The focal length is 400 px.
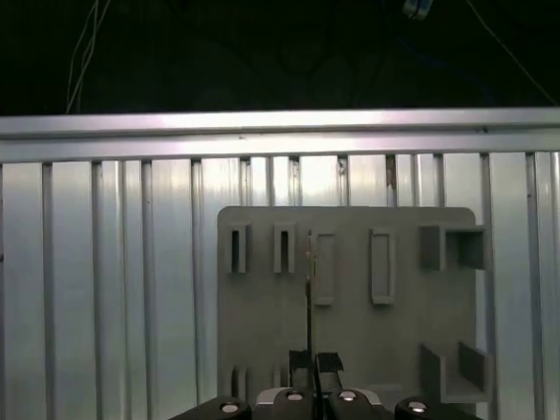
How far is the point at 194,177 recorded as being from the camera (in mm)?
325

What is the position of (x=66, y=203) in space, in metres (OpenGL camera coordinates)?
(-0.172, 0.005, -0.318)

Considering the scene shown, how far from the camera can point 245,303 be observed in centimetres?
30.9

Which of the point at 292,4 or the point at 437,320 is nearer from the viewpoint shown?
the point at 437,320

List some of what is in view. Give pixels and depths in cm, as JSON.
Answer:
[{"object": "grey fixture plate", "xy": [390, 331], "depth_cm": 30.9}]

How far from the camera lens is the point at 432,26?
45.95 inches

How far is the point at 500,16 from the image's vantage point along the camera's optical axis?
1.174m

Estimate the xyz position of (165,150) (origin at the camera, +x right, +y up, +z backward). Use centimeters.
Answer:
(-9.2, 4.8, -32.1)

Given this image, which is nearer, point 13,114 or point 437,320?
point 437,320

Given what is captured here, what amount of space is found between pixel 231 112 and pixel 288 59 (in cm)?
91.1

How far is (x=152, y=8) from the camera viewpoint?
1.165m

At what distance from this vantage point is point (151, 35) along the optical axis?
1.160m

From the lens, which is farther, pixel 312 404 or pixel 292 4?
pixel 292 4

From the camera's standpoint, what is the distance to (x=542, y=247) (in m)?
0.322

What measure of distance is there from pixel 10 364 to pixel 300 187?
271 millimetres

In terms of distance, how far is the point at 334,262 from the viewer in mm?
311

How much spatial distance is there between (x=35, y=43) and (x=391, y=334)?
1.311 metres

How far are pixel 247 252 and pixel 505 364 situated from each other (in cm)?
23.3
